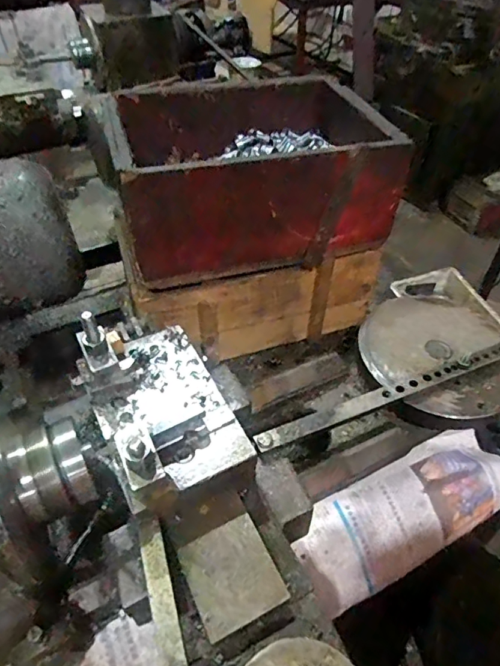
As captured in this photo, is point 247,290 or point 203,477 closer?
point 203,477

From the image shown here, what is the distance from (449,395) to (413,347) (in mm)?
75

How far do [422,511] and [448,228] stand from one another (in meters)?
2.15

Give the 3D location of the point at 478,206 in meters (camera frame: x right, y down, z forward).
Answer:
(1.116, -0.621, 2.304)

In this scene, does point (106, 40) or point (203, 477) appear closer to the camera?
point (203, 477)

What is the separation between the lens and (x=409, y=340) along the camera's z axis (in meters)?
0.58

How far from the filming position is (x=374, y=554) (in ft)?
1.75

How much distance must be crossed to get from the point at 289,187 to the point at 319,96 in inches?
11.02

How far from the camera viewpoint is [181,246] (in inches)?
22.61

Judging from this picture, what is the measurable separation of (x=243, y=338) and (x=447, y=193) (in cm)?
206.8

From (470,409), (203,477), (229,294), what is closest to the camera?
(203,477)

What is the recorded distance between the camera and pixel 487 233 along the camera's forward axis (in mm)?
2364

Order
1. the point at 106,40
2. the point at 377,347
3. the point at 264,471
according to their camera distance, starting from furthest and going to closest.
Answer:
1. the point at 106,40
2. the point at 377,347
3. the point at 264,471

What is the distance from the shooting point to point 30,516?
1.140 feet

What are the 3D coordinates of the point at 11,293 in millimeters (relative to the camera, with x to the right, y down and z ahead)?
(-289, -48, 583)

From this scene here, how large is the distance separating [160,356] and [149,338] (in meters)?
0.03

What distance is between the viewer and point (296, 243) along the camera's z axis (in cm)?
62.3

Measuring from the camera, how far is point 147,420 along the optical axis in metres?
0.44

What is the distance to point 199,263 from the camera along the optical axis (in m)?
0.60

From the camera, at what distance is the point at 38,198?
57.2 cm

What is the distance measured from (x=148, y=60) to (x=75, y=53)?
0.17 meters

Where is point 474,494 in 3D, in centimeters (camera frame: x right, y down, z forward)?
(27.0, 19.5, 56.9)

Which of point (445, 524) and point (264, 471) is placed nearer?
point (264, 471)
